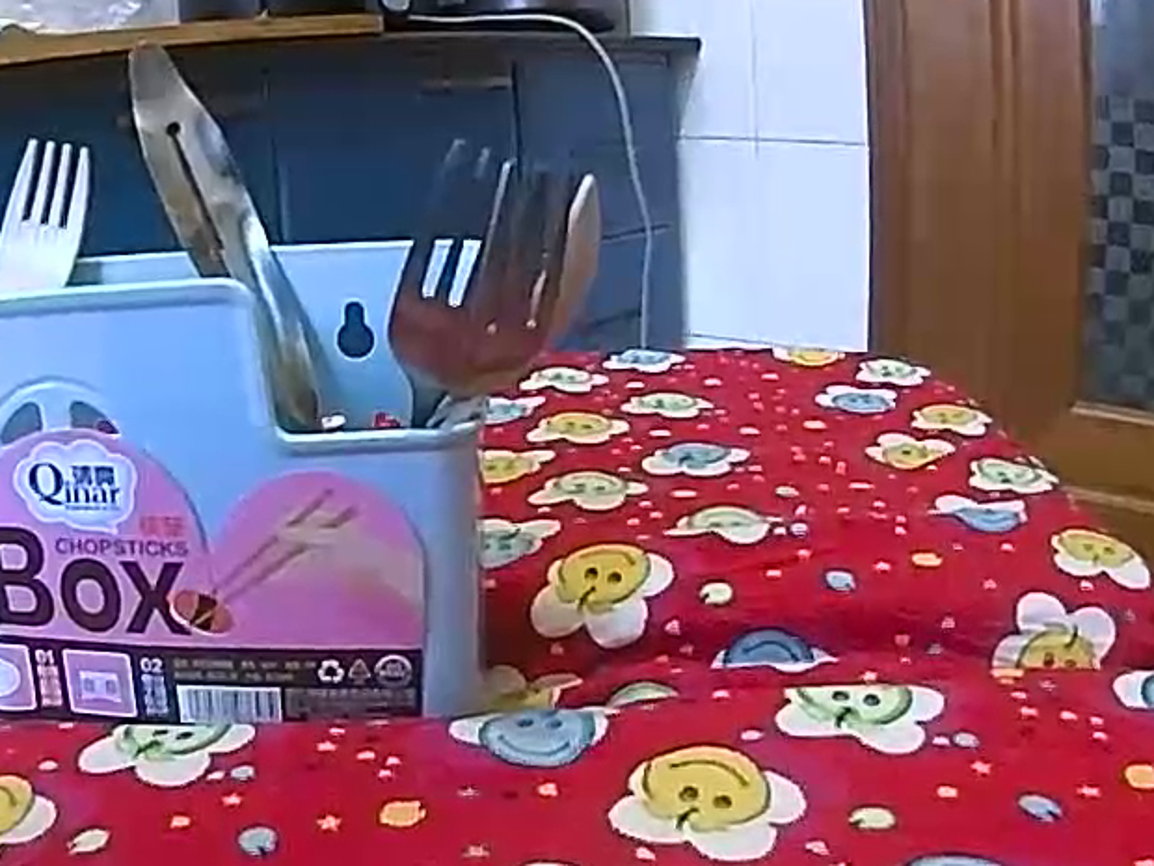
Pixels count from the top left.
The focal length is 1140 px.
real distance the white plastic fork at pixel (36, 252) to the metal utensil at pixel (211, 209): 0.054 m
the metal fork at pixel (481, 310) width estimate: 0.035 m
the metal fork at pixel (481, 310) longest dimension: 0.052 m
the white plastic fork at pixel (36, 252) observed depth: 0.296 m
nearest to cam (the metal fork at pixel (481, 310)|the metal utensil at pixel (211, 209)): the metal fork
